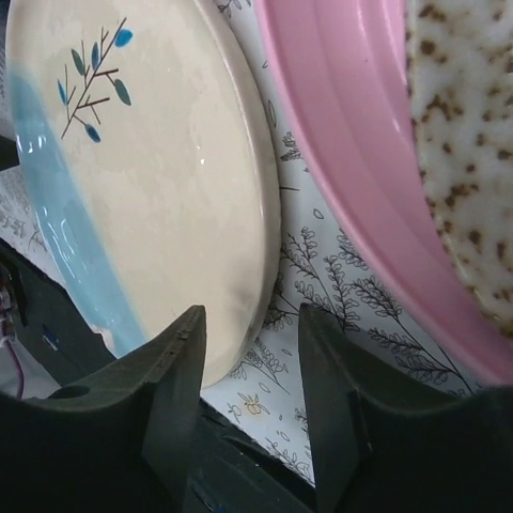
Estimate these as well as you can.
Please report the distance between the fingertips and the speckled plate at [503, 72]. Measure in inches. about 4.1in
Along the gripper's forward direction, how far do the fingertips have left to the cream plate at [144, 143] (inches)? about 2.7in
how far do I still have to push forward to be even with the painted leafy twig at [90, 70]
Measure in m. about 0.105m
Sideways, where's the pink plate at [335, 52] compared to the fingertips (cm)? right: 1.8cm
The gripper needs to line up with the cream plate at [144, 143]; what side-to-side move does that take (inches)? left: 1.8in
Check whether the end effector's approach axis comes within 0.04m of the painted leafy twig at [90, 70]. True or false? false
